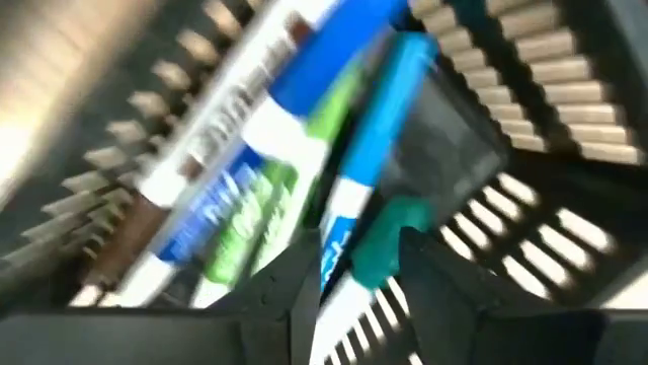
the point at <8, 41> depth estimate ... 0.09 meters
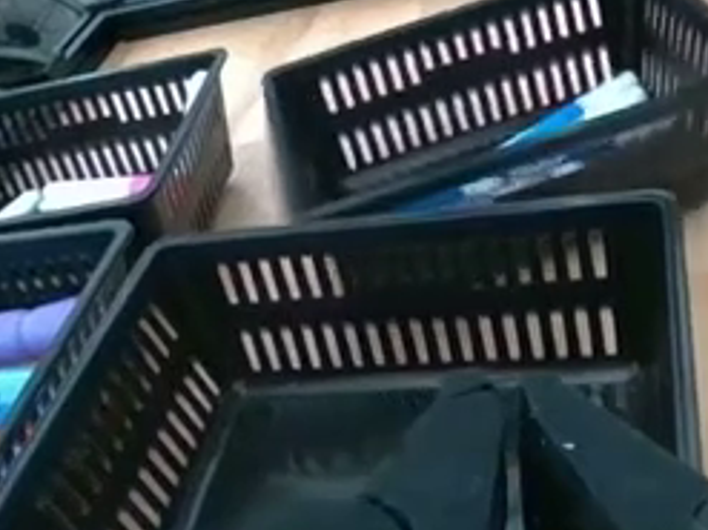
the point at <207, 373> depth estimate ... 0.29 meters
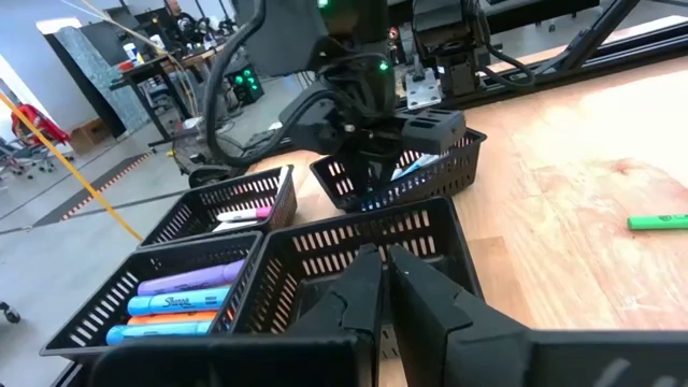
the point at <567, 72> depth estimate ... 0.46 meters
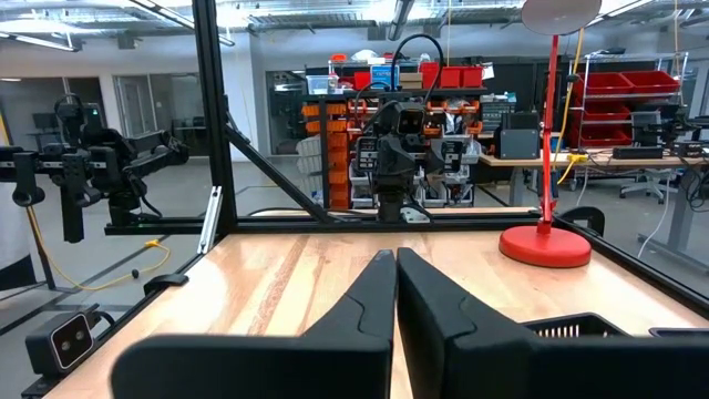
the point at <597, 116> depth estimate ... 4.27 meters
